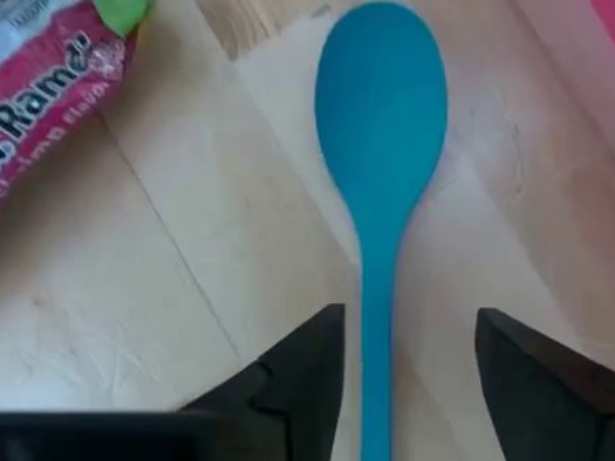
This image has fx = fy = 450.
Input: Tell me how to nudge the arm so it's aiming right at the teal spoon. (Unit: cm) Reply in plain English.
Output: For the TCP to aim directly at the teal spoon, the required in-plane correction is 0.8 centimeters to the left and 5.5 centimeters up.
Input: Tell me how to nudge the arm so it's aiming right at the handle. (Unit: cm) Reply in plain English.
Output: For the TCP to aim directly at the handle, the required in-plane correction is 0.9 centimeters to the left and 0.9 centimeters up.
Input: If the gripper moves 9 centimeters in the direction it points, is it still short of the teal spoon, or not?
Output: No
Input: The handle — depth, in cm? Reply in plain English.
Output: The z-distance from the camera to the handle is 12.9 centimeters.
